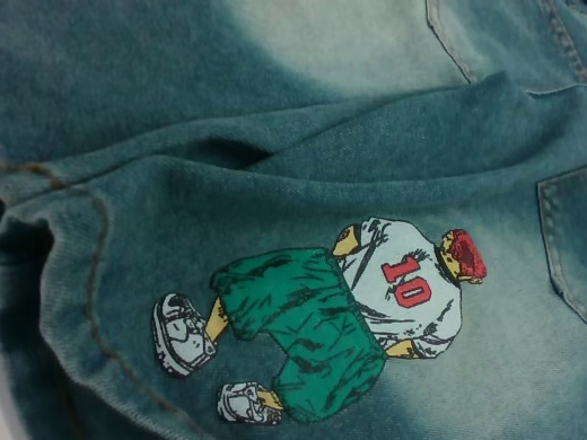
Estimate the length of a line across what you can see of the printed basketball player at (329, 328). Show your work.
Actual span ≈ 5.7 cm
Opposite edges: (290, 249), (362, 394)
Span in pixels = √((362 - 290)² + (394 - 249)²) = 162 px
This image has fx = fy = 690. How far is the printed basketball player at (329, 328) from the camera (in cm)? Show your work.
Depth = focal length × actual span / span in pixels = 690 × 5.7 / 162 = 24.3 cm
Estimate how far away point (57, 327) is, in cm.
17.8
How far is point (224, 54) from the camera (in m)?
0.27
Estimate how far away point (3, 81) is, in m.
0.21
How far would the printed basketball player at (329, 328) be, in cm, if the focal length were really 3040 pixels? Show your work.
Depth = focal length × actual span / span in pixels = 3040 × 5.7 / 162 = 107.0 cm
